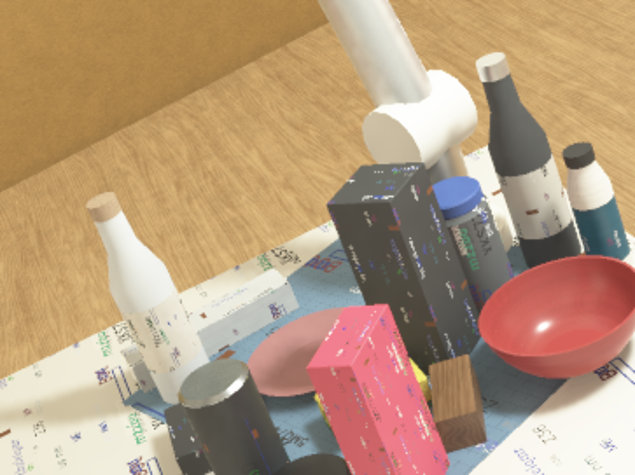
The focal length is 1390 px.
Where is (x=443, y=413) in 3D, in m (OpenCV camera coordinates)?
(0.110, 0.153, 1.218)

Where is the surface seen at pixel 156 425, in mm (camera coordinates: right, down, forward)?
(-163, 190, 1437)

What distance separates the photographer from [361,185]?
4.204 feet

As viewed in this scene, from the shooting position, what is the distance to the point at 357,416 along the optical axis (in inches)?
43.43

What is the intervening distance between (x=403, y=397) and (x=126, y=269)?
36.9 centimetres

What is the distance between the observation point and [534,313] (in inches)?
52.14

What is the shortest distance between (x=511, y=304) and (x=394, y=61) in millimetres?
273

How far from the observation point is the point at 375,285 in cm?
130.3

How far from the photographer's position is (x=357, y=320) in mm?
1129

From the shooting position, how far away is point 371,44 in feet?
4.545

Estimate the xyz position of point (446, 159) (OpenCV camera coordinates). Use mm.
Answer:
(133, -80, 1430)

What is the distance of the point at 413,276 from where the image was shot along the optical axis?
1.271 metres

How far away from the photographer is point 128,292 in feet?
4.574

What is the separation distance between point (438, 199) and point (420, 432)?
265 millimetres

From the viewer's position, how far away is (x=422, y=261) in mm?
1276
